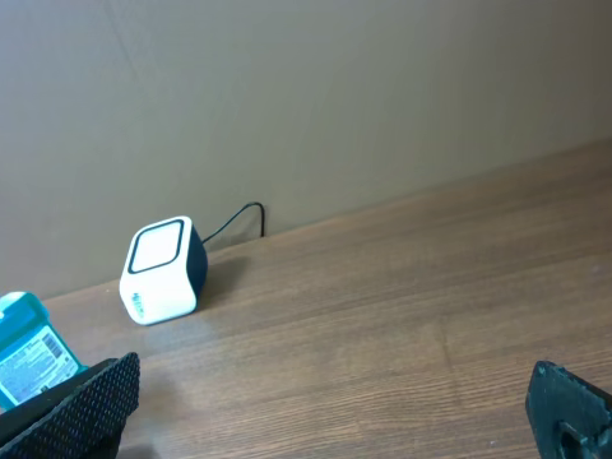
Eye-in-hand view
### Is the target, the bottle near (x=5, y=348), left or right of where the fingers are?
left

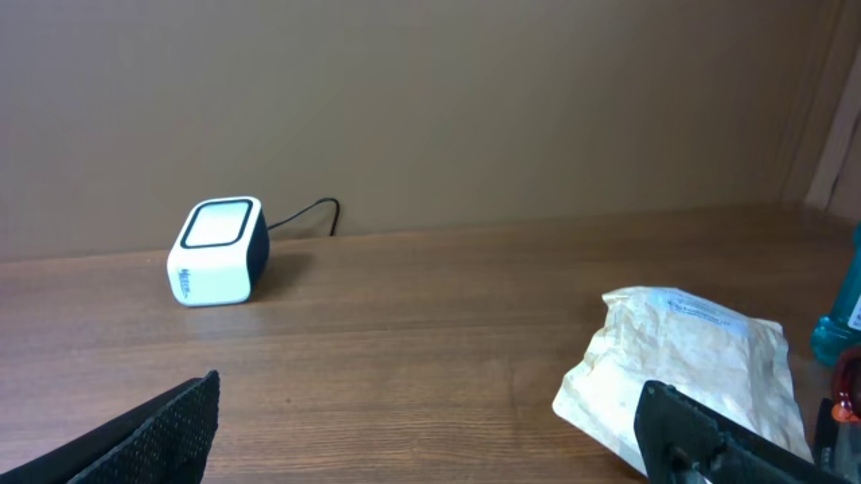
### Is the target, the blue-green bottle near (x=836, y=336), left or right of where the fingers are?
right

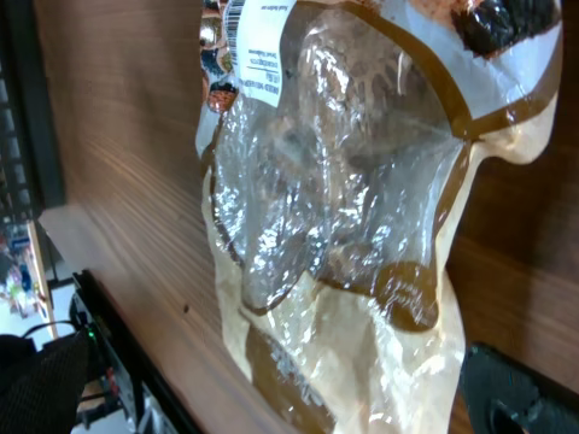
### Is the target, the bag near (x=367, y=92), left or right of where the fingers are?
right

